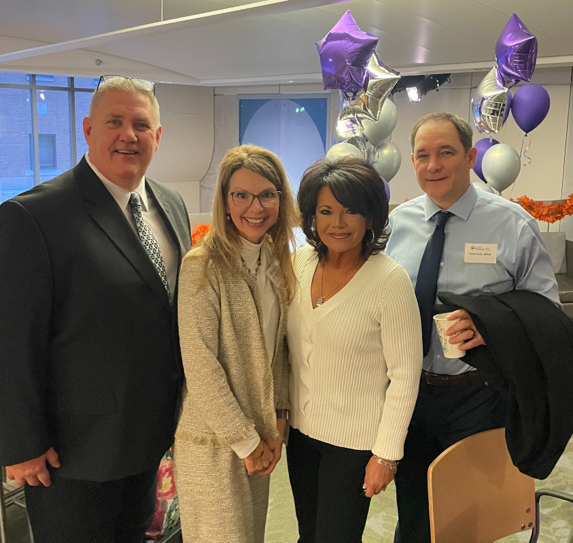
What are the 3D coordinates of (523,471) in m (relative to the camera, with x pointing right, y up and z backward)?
(0.74, -0.63, -1.74)

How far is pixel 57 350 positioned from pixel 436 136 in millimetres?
1423

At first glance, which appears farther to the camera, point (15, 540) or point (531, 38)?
point (531, 38)

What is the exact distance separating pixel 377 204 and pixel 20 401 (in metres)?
1.18

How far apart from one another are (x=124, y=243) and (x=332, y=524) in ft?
3.57

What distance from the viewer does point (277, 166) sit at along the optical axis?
67.6 inches

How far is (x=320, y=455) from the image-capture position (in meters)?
1.79

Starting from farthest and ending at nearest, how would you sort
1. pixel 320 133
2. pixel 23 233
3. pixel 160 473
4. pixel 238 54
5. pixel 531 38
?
pixel 320 133 → pixel 238 54 → pixel 531 38 → pixel 160 473 → pixel 23 233

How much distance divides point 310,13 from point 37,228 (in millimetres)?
3523

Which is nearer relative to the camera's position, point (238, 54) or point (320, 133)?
point (238, 54)

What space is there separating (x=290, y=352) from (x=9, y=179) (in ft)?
29.8

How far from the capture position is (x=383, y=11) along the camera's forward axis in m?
4.11

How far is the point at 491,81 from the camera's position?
4062mm

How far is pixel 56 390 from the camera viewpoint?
5.38 feet

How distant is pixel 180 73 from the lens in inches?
308

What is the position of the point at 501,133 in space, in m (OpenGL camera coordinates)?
(2.99, 1.92, -7.70)

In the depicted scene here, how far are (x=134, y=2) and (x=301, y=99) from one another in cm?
561

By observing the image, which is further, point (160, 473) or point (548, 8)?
point (548, 8)

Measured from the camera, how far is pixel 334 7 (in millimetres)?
4191

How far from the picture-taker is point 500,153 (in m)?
4.79

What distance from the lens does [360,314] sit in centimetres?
168

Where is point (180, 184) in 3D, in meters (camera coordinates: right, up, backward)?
(-1.94, 1.60, -10.12)

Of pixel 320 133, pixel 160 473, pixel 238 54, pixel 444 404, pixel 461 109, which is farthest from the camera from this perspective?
pixel 320 133
